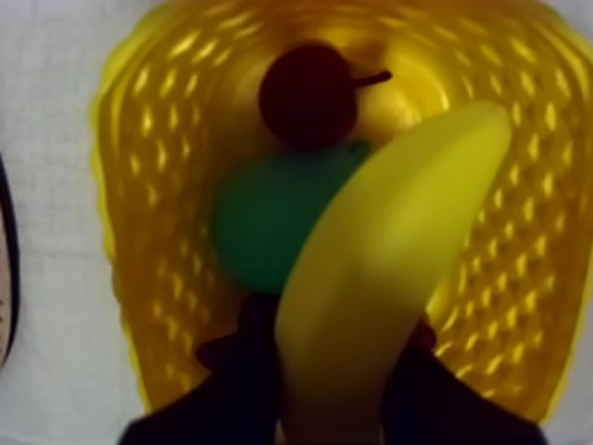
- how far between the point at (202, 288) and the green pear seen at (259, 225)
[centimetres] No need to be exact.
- I get 4 cm.
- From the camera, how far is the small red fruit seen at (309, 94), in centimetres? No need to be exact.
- Depth: 19 cm.
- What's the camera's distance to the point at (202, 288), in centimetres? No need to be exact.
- Its depth is about 19 cm.
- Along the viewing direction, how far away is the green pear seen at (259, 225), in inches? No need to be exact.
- That's 7 in.
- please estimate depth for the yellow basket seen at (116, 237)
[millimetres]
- Around 138 mm.
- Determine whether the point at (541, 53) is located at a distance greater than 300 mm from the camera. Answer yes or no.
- no
